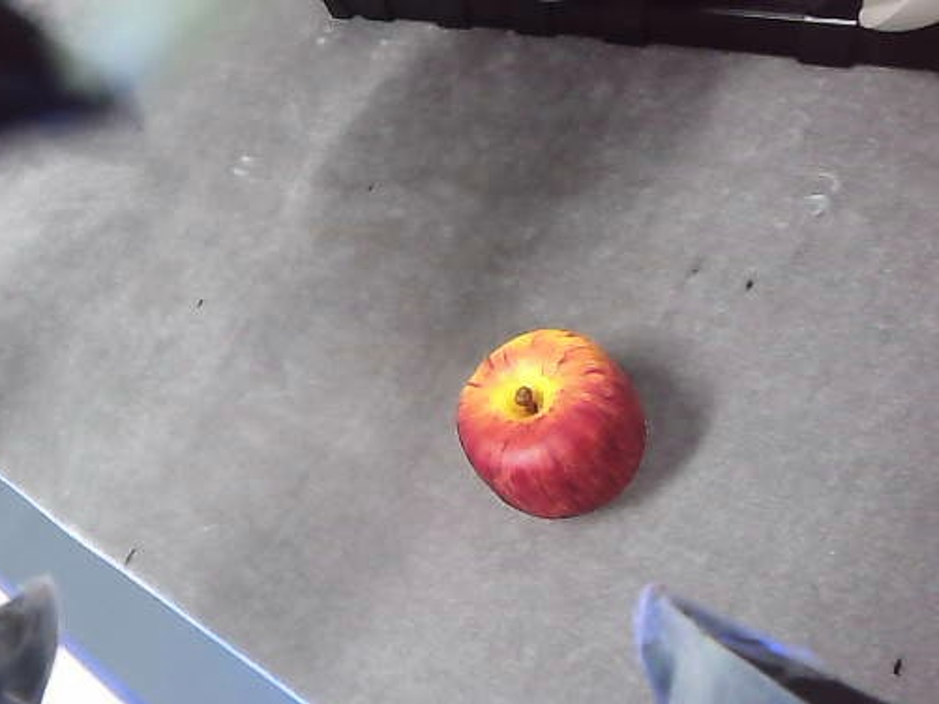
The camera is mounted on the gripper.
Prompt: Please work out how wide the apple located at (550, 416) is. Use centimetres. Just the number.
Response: 7.4

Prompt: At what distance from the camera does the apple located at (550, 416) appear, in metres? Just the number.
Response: 0.314

